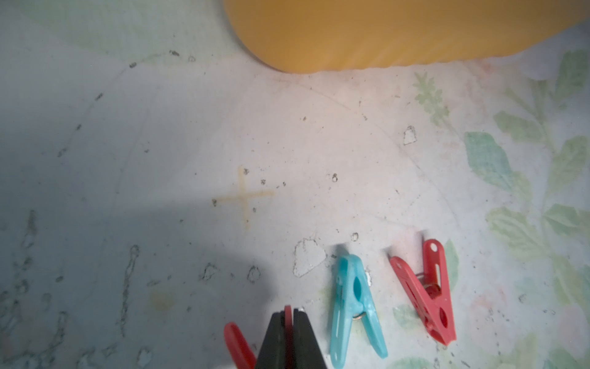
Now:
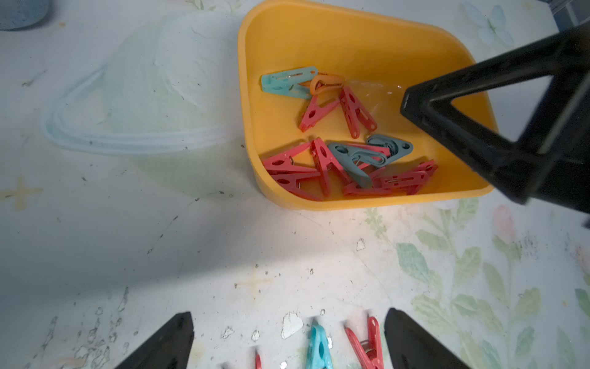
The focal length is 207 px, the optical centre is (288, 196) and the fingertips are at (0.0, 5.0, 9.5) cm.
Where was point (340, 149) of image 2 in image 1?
out of view
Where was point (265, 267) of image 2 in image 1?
[260, 172]
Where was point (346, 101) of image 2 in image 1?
out of view
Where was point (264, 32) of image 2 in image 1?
out of view
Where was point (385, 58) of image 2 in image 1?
out of view
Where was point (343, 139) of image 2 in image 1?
out of view
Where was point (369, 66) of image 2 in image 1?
out of view
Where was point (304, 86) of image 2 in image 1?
out of view
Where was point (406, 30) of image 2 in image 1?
out of view
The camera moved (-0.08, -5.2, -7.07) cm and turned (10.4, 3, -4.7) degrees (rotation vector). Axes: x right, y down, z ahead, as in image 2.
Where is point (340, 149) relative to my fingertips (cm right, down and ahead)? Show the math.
Match in image 1: out of view, so can't triangulate
Depth by eye ≈ 21.9 cm
Right of the camera ≈ 5.5 cm
Down from the camera ≈ -4.7 cm
From the fingertips = (right, down, depth) - fingertips = (5.5, -4.7, 21.9) - (0.0, 5.0, 9.5) = (5.5, -9.7, 12.4) cm
Would the fingertips close on that exact spot? no
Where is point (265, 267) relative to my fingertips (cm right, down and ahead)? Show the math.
Match in image 1: (260, 172)
Lens distortion: small, but non-square pixels can throw off triangulation
Depth by eye ≈ 18.6 cm
Right of the camera ≈ -2.1 cm
Down from the camera ≈ 5.9 cm
From the fingertips = (right, down, depth) - fingertips = (-2.1, 5.9, 18.6) - (0.0, 5.0, 9.5) = (-2.1, 0.9, 9.1) cm
Would the fingertips close on that exact spot? no
